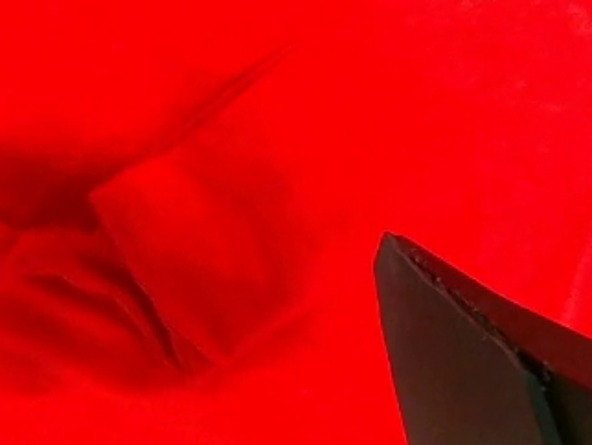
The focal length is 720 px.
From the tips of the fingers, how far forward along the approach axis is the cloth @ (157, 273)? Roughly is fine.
Approx. 0.02m.
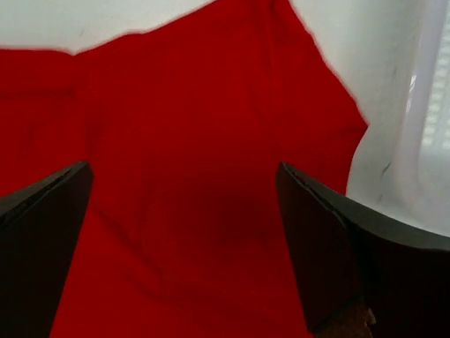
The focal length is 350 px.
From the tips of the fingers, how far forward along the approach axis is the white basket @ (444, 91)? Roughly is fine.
Approx. 0.12m.
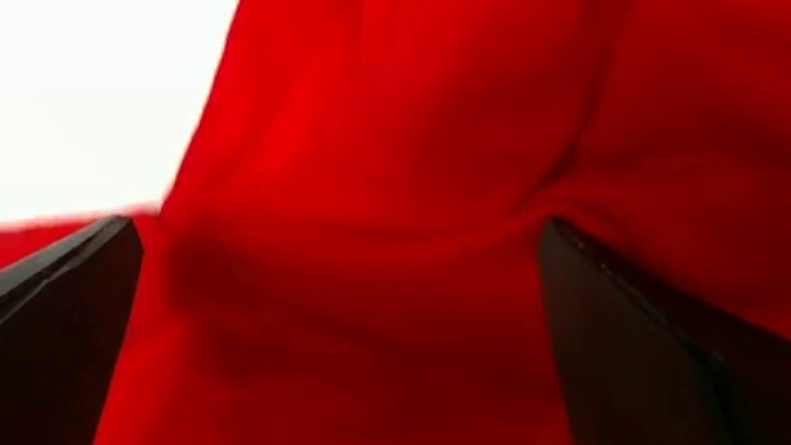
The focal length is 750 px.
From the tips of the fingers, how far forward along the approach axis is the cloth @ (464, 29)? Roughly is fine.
Approx. 0.02m.
